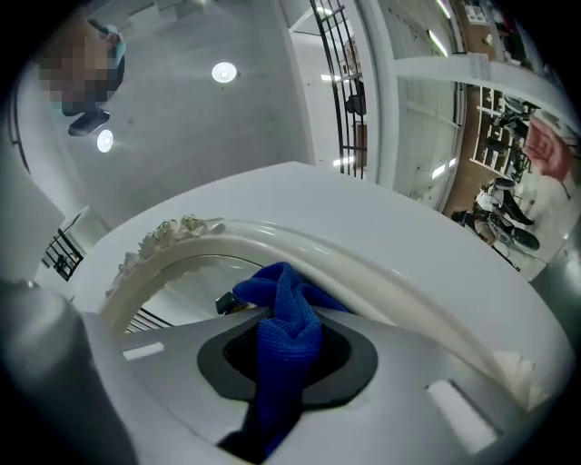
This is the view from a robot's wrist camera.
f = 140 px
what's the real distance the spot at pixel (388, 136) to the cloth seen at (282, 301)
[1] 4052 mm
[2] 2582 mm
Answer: [2]
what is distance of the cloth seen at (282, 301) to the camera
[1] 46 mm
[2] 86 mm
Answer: [2]
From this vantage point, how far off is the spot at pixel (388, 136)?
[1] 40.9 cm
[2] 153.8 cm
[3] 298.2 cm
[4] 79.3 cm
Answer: [2]
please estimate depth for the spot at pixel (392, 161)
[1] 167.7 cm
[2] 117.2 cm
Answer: [1]
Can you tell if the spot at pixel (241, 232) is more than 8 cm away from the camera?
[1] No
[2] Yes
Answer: [2]
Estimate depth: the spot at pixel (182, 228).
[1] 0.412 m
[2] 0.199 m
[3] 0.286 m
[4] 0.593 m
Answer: [2]
